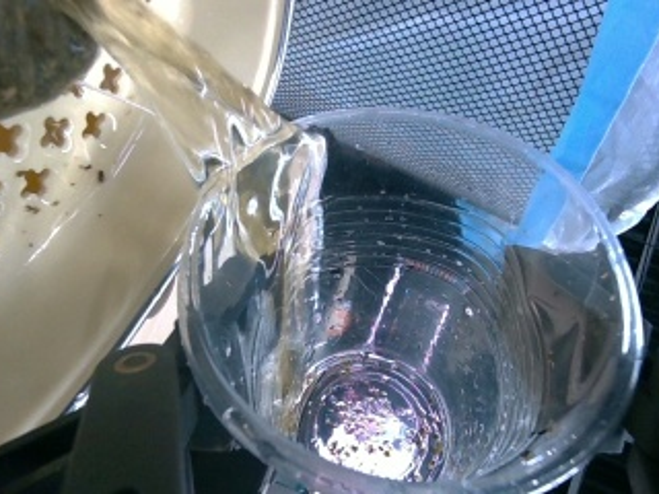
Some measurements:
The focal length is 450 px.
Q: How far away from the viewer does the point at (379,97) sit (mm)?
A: 219 millimetres, roughly.
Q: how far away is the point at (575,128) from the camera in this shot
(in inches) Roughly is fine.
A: Somewhere near 6 inches.
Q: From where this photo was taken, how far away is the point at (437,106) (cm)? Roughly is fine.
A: Maybe 21 centimetres.
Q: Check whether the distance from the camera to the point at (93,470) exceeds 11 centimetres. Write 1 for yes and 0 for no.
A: 0
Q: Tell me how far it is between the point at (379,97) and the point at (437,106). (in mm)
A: I'd say 30 millimetres.
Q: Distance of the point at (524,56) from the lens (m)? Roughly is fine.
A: Depth: 0.18 metres.
